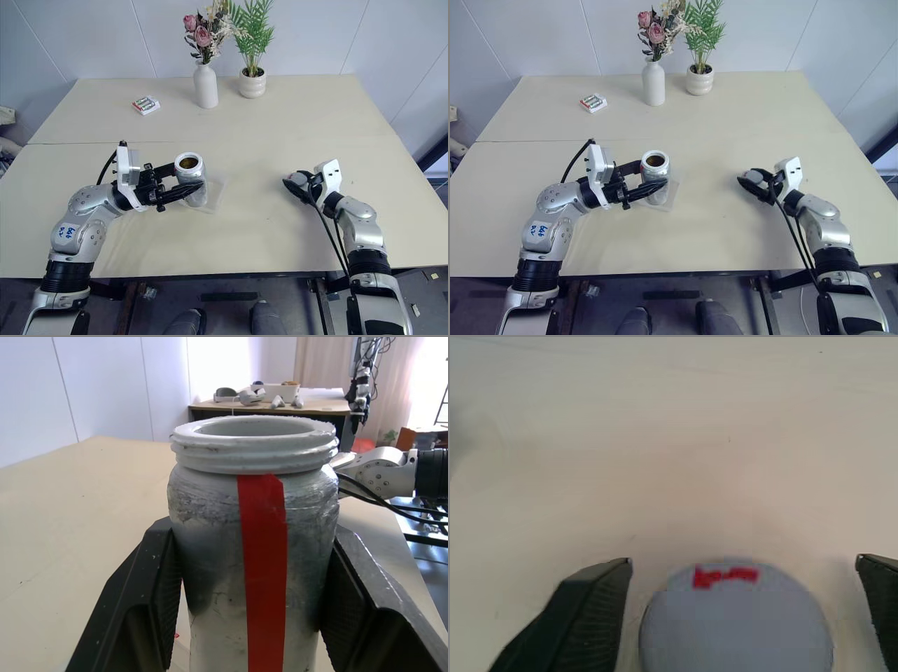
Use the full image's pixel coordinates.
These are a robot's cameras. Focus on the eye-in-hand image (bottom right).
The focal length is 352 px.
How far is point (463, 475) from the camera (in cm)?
14.7
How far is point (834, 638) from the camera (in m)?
0.09
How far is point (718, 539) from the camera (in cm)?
12.2
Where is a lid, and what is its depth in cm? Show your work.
Location: (735, 651)
Endpoints: (638, 651), (833, 651)
Span in the image = 833 − 638 = 195 px
True span ≈ 4.2 cm
Depth = focal length × true span ÷ span in the image = 352 × 4.2 ÷ 195 = 7.6 cm
